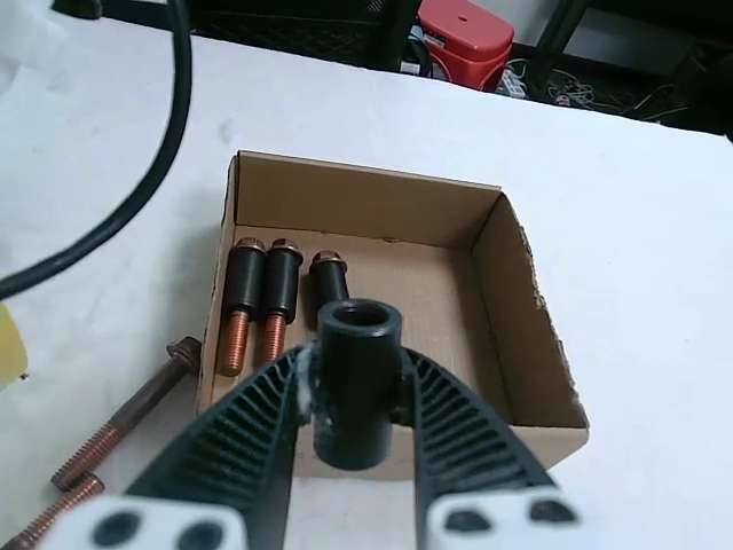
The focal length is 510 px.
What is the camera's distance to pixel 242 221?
304 millimetres

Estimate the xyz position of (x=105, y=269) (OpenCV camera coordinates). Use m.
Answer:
(-0.139, -0.003, 0.266)

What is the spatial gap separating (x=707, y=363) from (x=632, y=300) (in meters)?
0.058

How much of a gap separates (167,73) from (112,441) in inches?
11.38

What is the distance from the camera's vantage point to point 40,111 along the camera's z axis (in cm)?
33.2

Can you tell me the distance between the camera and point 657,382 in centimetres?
31.0

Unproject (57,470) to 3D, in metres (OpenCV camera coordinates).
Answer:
(-0.125, 0.076, 0.202)

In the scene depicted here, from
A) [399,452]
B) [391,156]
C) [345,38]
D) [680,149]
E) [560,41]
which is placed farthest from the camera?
[560,41]

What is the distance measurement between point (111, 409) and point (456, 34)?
1359 millimetres

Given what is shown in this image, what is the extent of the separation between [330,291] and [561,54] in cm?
223.1

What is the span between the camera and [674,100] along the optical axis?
2.191 m

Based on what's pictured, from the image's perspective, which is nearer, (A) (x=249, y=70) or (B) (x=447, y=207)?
(B) (x=447, y=207)

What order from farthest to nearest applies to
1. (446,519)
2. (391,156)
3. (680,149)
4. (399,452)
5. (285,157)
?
1. (680,149)
2. (391,156)
3. (285,157)
4. (399,452)
5. (446,519)

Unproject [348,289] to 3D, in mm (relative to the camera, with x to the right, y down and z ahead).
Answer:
(-16, 8, 296)

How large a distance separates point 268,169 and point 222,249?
0.205ft

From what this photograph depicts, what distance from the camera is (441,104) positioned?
45.7 cm

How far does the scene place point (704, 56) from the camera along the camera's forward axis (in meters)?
2.108

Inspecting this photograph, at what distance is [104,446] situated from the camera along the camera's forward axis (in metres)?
0.204

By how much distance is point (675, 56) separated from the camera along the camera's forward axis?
7.440ft

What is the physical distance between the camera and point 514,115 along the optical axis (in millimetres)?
477

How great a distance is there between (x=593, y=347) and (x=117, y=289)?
0.270 meters

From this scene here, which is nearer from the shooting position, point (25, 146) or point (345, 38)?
point (25, 146)
